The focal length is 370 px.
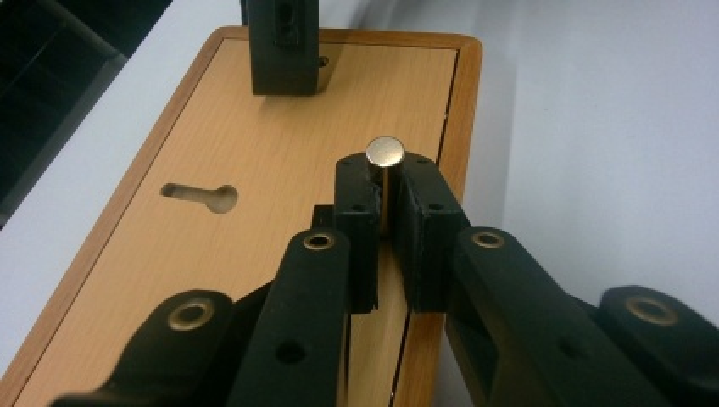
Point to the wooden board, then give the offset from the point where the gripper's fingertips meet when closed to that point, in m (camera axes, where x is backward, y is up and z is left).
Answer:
(255, 144), offset (-0.031, 0.018, 0.044)

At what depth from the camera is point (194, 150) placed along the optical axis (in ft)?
0.453

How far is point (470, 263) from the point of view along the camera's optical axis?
70 mm

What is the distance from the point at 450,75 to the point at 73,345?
0.510 ft

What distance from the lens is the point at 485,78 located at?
16.1 cm

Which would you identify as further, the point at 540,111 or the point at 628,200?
the point at 540,111

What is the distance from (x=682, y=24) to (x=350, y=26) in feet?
0.564

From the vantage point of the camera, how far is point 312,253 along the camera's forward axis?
7.1cm

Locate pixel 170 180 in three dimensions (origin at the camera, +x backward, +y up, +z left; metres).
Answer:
(-0.132, 0.008, 0.068)

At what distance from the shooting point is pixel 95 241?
0.124 metres

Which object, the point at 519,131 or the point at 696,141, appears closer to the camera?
the point at 696,141

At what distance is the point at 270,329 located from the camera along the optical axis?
5.5 cm

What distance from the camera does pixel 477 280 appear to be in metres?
0.066

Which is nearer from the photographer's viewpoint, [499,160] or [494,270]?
[494,270]

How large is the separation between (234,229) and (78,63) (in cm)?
191.4

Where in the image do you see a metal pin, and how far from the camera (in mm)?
(385,170), 94 mm

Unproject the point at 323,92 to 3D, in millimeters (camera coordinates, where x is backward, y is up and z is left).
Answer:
(-149, 45, 15)

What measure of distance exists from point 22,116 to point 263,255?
1864 millimetres

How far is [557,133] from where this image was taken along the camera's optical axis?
131 millimetres
